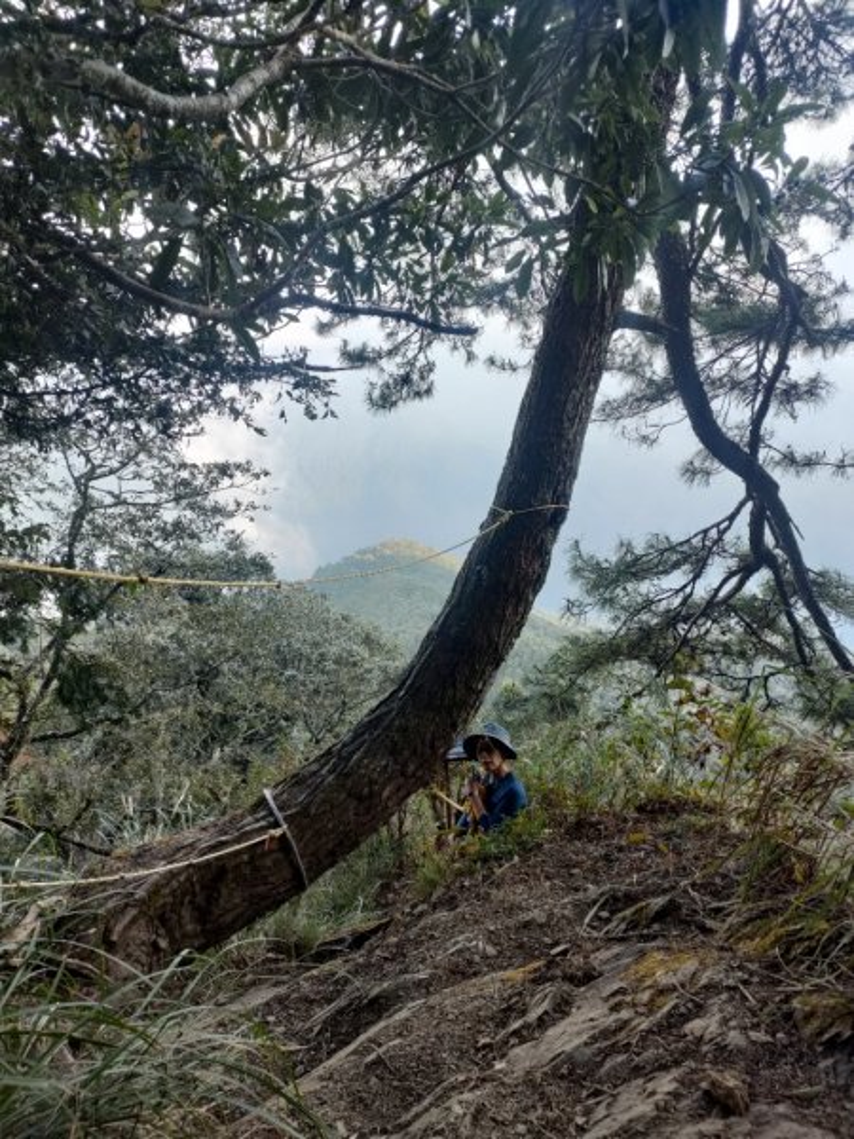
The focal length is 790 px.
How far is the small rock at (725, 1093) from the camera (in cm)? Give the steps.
Edges: (702, 1092), (749, 1092)
True size: about 6.0 cm
Size in the image = 749 - 702 = 47 px
Distance from the camera = focal length * true size / size in the image = 790 * 6.0 / 47 = 100.9 cm
